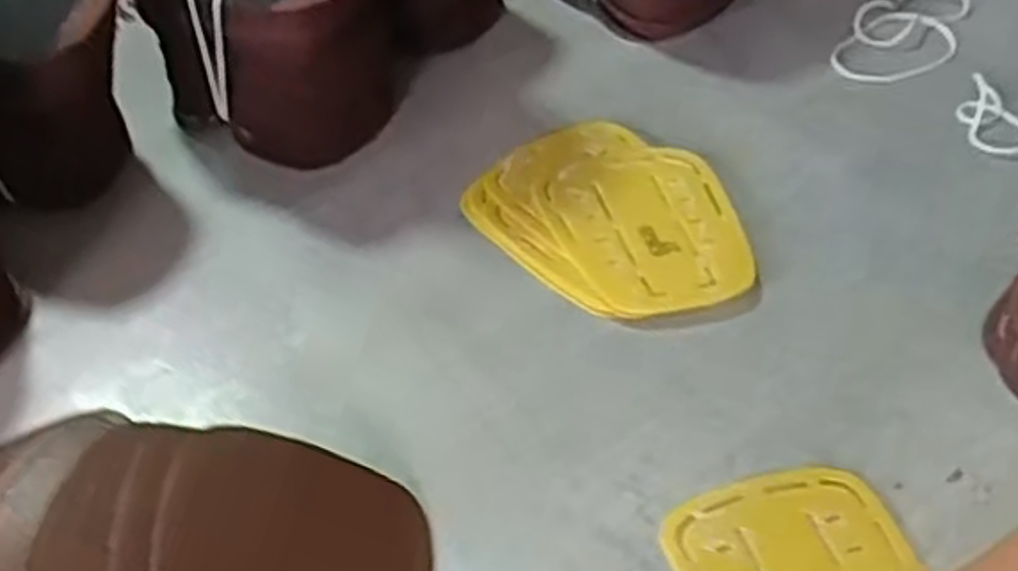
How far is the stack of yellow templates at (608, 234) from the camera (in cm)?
43.8
